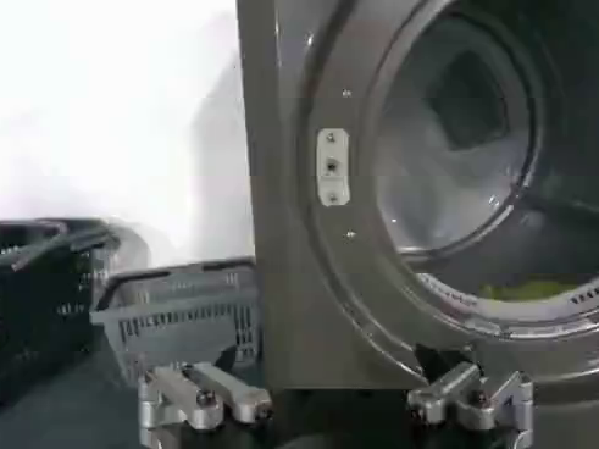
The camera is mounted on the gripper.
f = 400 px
> Determine whether the spot at pixel 32,232 or the spot at pixel 15,289 is closer to the camera. Tell me briefly.
The spot at pixel 15,289.
> What's nearer the camera in this picture, the spot at pixel 92,358 or the spot at pixel 3,387? Tell me briefly.
The spot at pixel 3,387 is closest.
> how far away is the spot at pixel 27,328 from the camera in this shot
Tell me briefly.
It's about 47.0 cm away.
> I'd like the distance from the camera to the spot at pixel 22,382. Tell me briefly.
It's 46.8 cm away.
> How far would I have to move to get from the spot at pixel 22,382 to the spot at pixel 32,232 in a straight line? Tell me briefly.
Straight line: 18.9 cm.
